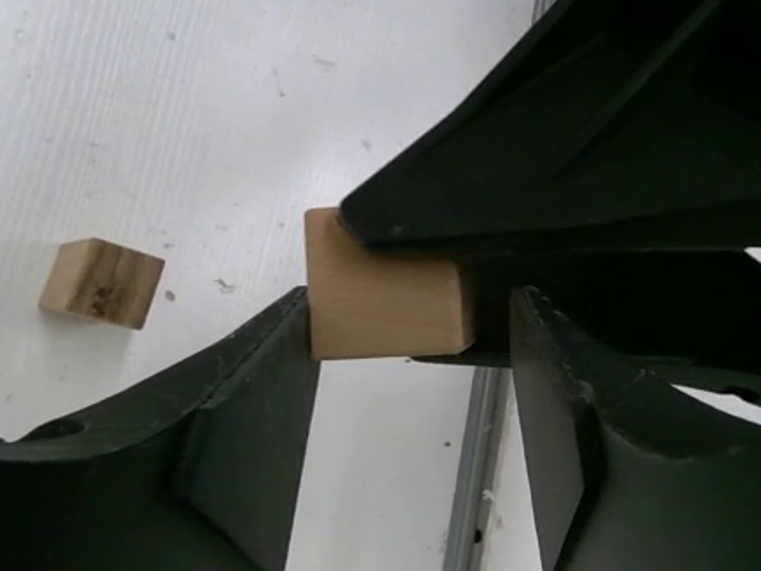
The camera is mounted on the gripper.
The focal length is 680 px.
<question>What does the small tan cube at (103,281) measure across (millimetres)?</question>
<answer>30</answer>
